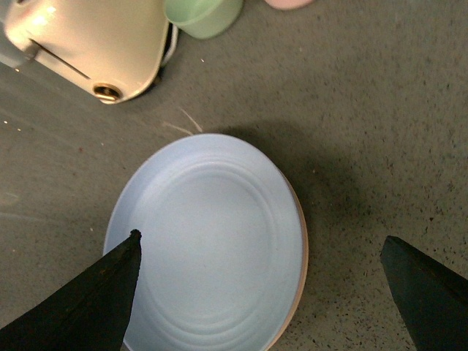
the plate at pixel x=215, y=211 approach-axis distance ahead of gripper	0.162 m.
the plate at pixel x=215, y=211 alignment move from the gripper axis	Left 0.027 m / down 0.106 m.
